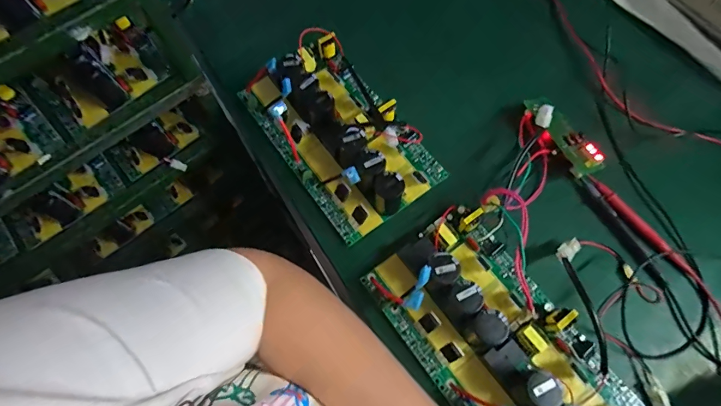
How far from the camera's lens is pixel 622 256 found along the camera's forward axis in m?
0.40

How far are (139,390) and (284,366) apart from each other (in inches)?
4.60

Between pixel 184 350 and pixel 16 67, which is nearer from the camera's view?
pixel 184 350

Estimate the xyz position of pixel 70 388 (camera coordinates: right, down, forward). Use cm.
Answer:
(-12.5, 8.0, 16.6)

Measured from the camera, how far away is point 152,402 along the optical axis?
19.6cm

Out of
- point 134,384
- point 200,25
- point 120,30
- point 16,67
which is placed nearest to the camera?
point 134,384

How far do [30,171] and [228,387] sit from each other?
1.129 feet

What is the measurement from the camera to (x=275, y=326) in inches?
11.58

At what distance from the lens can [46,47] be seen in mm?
336

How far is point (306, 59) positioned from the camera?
47.0 centimetres

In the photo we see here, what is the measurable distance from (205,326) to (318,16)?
1.928 ft

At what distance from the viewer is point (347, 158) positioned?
1.297 ft

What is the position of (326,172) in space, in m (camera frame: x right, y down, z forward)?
(-0.038, -0.035, 0.433)

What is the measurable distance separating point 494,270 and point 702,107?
0.36 m

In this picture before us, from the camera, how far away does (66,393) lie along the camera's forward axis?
0.16m

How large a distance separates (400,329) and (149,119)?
369 mm

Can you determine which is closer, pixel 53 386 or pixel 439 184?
pixel 53 386

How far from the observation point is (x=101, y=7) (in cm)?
33.9

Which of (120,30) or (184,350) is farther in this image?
(120,30)

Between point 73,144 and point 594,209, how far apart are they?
56.9 centimetres

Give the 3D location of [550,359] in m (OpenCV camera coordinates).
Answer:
(0.178, 0.147, 0.361)

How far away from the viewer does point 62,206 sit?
1.623ft

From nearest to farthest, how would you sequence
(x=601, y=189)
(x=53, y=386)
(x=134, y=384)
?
1. (x=53, y=386)
2. (x=134, y=384)
3. (x=601, y=189)
